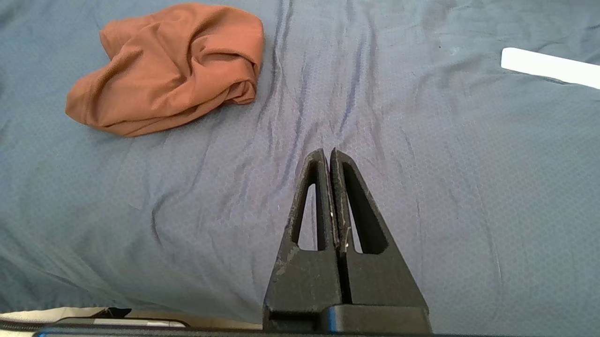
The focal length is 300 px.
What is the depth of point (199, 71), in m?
0.40
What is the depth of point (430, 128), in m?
0.40
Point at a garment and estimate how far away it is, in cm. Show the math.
Pixel: (171, 65)
Edges: (68, 94), (264, 43)
Apparent size = sqrt((264 - 68)^2 + (94 - 43)^2) = 203 px
Physical size ≈ 28.1 cm
Depth = focal length * physical size / apparent size = 300 * 28.1 / 203 = 41.5 cm
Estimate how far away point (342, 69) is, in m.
0.48
